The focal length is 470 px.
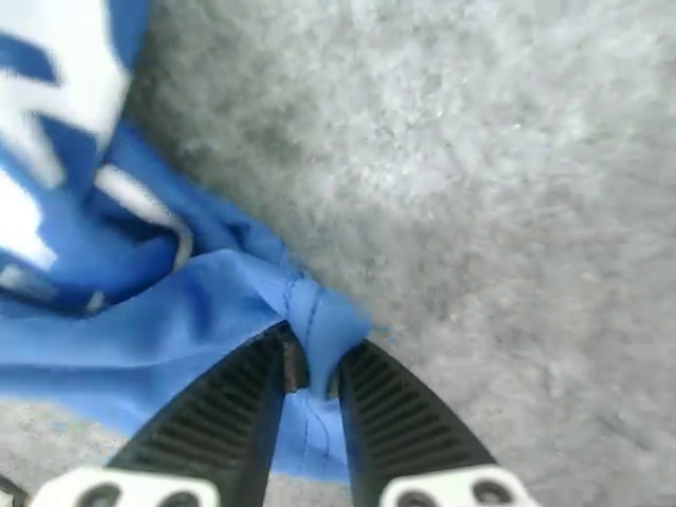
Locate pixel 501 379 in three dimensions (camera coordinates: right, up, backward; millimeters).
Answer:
(50, -41, -157)

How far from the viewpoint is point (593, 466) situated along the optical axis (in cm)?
17.4

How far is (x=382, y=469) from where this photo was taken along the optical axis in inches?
3.23

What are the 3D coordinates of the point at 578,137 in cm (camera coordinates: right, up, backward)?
(5.4, 2.7, -11.2)

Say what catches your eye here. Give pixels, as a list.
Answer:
- blue shirt [158, 327]

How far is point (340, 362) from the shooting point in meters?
0.12

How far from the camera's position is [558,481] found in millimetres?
181

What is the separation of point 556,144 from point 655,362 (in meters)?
0.08

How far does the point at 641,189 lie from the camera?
0.385 feet

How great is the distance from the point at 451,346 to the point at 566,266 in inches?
1.68

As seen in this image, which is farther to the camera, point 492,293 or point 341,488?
point 341,488

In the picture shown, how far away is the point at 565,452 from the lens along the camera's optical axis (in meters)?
0.17

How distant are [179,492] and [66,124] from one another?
0.07m

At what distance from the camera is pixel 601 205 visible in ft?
0.40

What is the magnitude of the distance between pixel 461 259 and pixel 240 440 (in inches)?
3.03

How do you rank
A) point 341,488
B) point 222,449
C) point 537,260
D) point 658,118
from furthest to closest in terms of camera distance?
1. point 341,488
2. point 537,260
3. point 658,118
4. point 222,449

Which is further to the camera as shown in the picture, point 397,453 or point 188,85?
point 188,85

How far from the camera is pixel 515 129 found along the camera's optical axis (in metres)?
0.11
